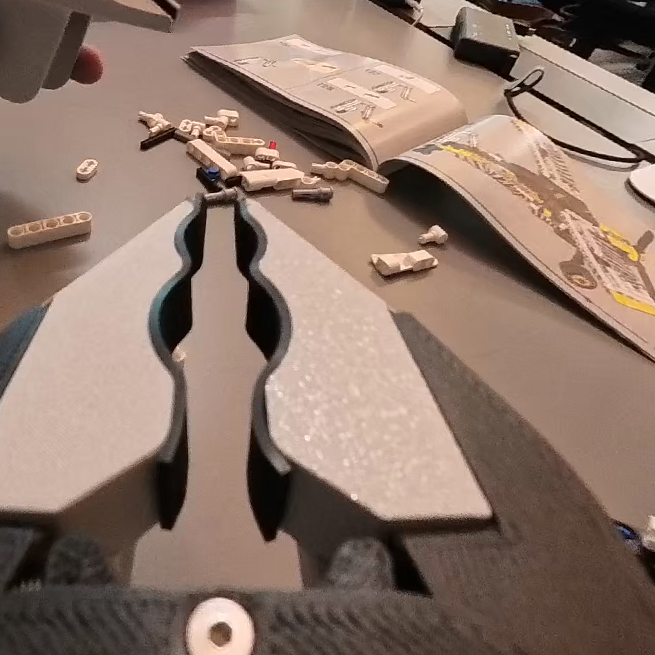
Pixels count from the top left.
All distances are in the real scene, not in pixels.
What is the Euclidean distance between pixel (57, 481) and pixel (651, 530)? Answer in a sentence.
That's roughly 13.4 cm.

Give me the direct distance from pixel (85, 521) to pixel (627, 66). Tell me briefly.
388.0 cm

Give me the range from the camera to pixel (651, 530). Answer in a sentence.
It's 14.9 cm away.

